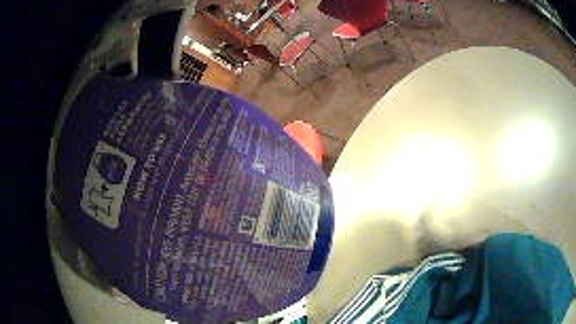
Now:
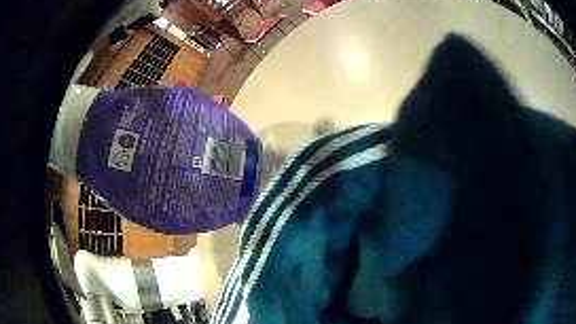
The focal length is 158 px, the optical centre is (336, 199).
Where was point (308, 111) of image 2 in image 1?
[407, 204]
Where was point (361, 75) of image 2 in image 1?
[440, 181]
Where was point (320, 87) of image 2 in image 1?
[414, 186]
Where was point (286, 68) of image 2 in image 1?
[381, 157]
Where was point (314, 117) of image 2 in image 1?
[412, 210]
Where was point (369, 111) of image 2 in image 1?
[445, 211]
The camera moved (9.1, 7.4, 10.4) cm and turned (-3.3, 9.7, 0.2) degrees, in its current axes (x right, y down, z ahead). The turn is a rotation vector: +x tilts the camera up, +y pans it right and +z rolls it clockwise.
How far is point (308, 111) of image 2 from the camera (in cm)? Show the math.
Match in image 1: (407, 204)
Lens distortion: too large to triangulate
Depth ~ 13.1 cm
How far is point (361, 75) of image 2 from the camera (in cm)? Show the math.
Match in image 1: (440, 181)
Lens distortion: too large to triangulate
Depth ~ 12.0 cm
